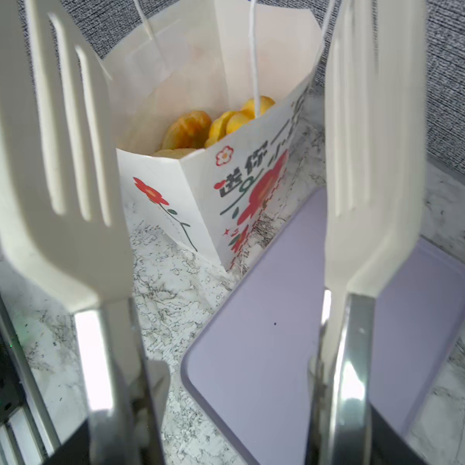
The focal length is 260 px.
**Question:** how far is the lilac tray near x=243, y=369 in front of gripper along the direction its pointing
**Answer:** 18.3 centimeters

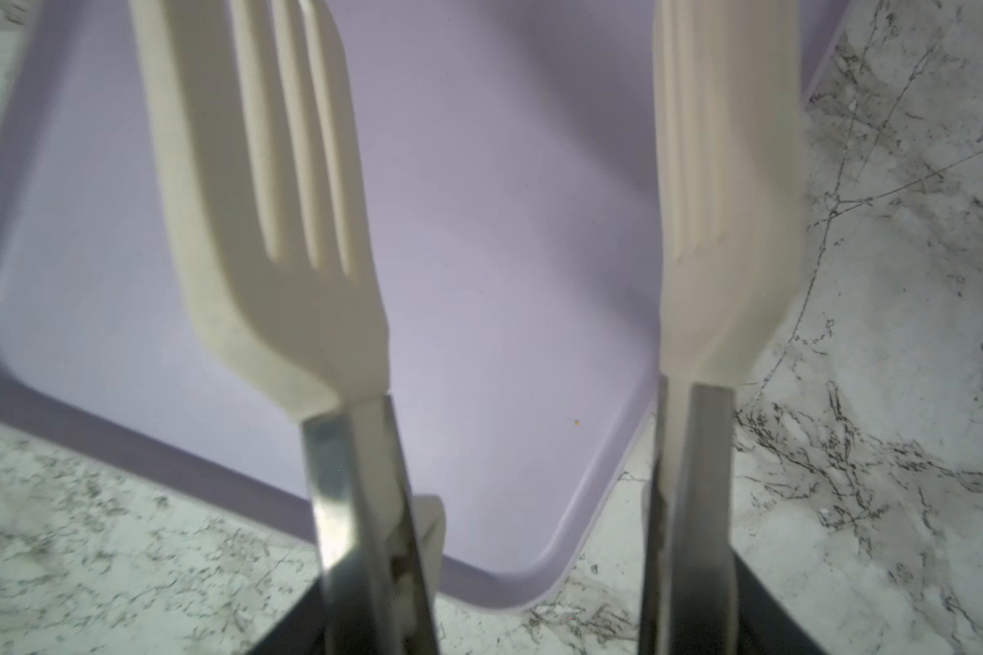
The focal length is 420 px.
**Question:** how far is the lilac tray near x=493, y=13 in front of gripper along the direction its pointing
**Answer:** 13.2 centimeters

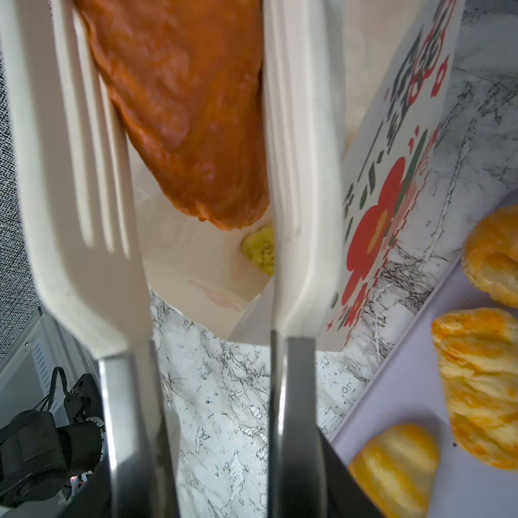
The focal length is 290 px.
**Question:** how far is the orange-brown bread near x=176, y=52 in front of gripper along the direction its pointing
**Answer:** 2.1 centimeters

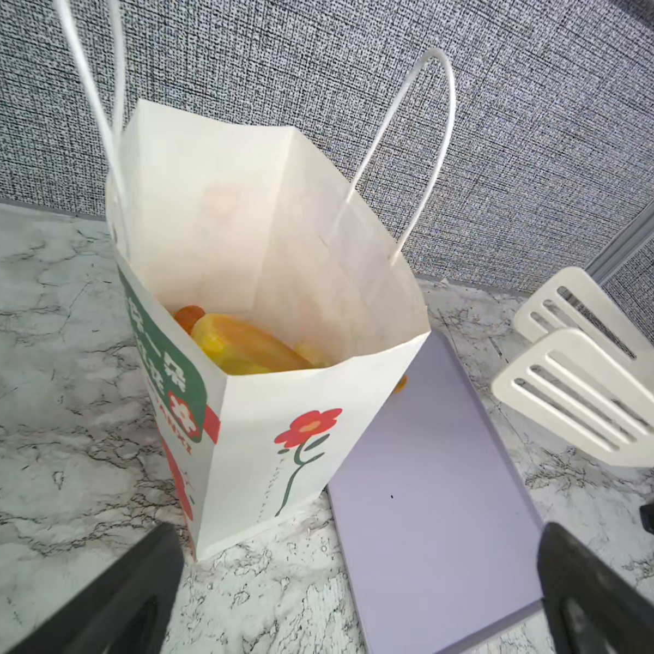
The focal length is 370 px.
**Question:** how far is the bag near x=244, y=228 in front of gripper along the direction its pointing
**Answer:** 27.0 centimeters

